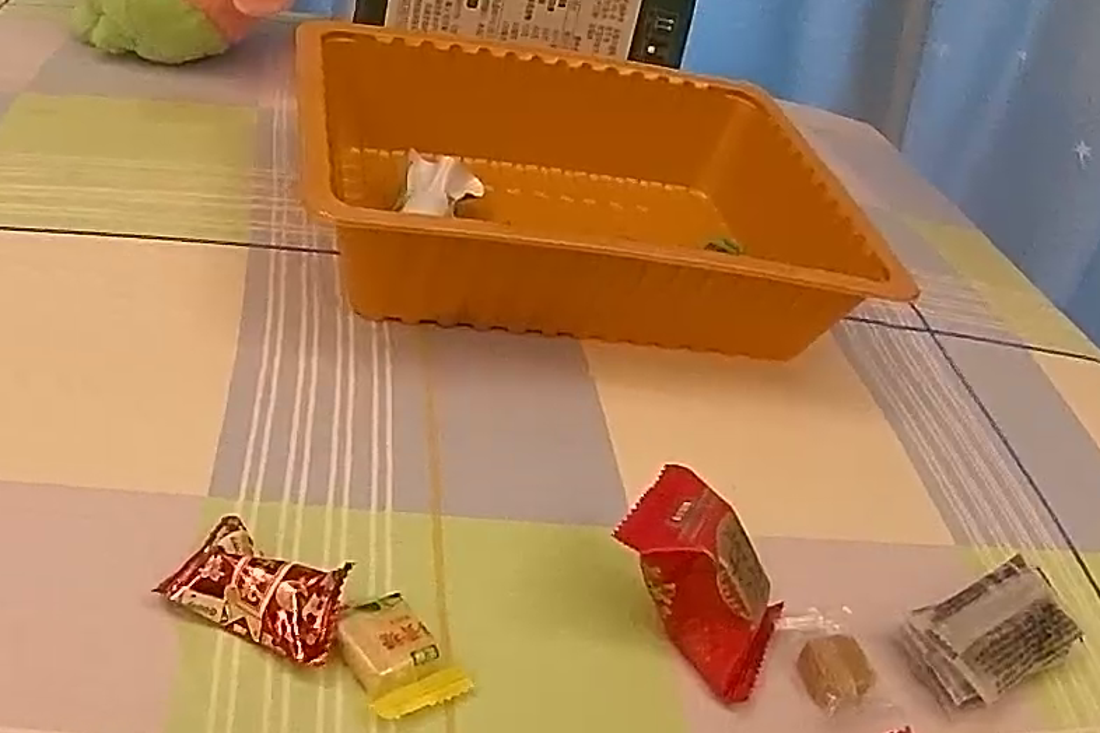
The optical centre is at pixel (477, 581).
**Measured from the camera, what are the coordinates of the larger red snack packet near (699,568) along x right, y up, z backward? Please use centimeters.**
(7.6, -1.8, -30.3)

